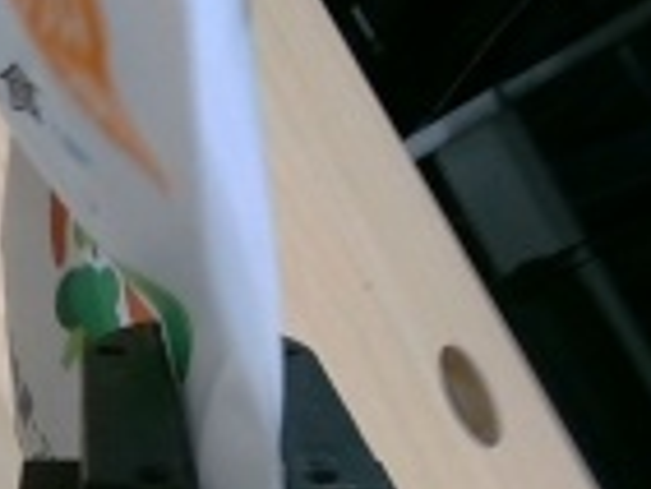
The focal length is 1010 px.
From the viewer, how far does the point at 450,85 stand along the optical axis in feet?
5.877

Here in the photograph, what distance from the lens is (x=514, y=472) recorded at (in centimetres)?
47.6

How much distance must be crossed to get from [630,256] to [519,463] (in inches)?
35.38

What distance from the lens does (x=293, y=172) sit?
42.7 centimetres

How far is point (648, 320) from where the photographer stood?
138.3cm

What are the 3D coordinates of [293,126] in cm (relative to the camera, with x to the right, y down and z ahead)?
(-1.6, -5.0, 44.8)

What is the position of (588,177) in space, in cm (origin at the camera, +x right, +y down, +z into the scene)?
(39.5, -9.8, 170.9)

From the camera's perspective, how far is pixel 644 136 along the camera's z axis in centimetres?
167.2

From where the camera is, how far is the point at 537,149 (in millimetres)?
1725

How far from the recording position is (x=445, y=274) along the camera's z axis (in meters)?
0.515

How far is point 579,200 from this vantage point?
67.77 inches

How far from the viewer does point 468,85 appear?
1767mm

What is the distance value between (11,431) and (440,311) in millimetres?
286

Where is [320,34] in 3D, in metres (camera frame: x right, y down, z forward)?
(-0.005, -0.103, 0.523)
